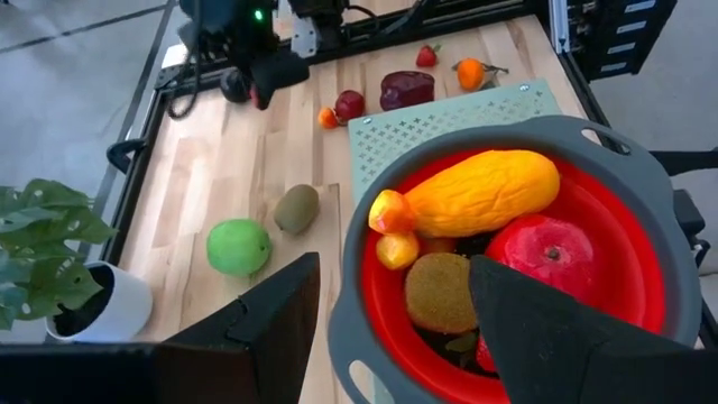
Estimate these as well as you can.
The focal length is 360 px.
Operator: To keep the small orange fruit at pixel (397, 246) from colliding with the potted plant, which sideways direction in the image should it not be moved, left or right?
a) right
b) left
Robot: b
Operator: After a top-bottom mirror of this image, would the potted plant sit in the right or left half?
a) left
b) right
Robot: a
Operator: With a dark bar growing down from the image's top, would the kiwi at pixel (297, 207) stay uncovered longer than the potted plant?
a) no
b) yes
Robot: a
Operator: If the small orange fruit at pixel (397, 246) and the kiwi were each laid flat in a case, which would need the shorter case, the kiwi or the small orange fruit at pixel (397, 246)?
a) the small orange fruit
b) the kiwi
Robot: a
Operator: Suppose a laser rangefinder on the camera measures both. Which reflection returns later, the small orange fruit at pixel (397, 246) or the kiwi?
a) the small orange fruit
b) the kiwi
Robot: b
